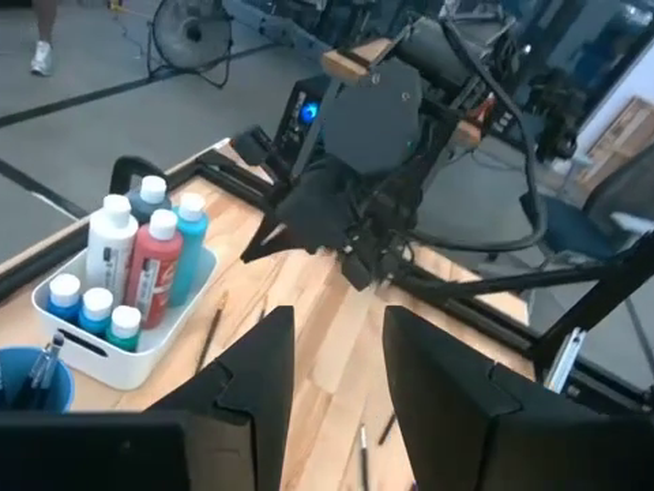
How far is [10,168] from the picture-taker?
1.805 m

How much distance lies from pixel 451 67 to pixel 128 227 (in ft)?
1.171

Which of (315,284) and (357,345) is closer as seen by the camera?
(357,345)

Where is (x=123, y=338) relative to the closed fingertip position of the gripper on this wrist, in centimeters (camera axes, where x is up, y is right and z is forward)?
(-7.4, -21.0, 32.4)

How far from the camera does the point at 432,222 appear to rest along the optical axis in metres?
2.775

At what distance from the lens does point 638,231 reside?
1.991m

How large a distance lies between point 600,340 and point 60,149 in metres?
3.132

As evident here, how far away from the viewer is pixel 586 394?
0.813m

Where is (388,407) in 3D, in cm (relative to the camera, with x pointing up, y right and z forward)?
(-22.3, 8.5, 61.1)

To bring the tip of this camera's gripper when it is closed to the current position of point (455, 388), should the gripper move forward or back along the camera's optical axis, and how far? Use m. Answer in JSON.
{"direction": "back", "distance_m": 0.040}

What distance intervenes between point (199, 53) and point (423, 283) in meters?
2.880

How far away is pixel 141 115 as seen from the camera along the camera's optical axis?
8.367 ft

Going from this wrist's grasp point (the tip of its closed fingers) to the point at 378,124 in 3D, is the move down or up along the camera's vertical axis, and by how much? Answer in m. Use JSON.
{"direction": "up", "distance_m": 0.102}

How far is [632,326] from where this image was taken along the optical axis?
2987 millimetres

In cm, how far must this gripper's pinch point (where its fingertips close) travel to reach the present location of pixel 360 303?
65.2

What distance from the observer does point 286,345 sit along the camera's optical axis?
8.3cm

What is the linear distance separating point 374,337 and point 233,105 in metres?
2.755

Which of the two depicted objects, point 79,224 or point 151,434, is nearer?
point 151,434

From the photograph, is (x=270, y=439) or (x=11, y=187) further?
(x=11, y=187)

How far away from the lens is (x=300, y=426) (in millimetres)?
535

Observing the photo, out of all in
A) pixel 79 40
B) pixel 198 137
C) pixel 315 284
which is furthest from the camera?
pixel 79 40

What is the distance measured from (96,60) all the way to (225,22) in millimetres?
927

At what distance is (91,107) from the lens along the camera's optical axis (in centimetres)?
240.2

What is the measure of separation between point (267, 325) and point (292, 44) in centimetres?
505.9

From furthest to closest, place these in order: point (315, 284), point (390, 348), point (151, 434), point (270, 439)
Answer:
point (315, 284) → point (390, 348) → point (270, 439) → point (151, 434)

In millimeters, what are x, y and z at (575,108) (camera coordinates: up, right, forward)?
(567, 1028, 1871)

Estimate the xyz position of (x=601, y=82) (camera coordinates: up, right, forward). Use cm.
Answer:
(157.7, 265.4, 438.0)
